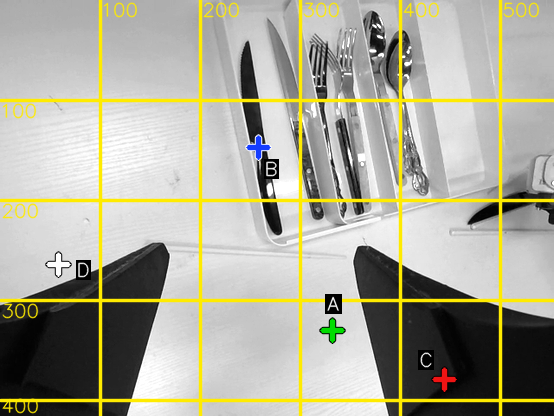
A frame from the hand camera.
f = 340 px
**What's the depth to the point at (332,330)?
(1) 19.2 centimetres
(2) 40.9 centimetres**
(2)

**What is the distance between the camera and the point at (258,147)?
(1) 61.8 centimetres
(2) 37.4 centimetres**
(2)

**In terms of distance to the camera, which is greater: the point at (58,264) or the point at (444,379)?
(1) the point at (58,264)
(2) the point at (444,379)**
(1)

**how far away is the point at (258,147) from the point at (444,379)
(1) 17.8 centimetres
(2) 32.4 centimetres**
(2)

